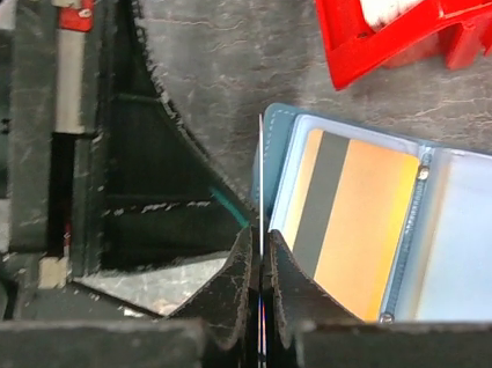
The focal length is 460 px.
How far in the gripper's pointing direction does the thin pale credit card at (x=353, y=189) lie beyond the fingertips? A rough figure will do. 0.05 m
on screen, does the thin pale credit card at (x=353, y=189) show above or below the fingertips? above
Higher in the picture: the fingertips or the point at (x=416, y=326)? the fingertips
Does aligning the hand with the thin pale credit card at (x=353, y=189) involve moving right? yes
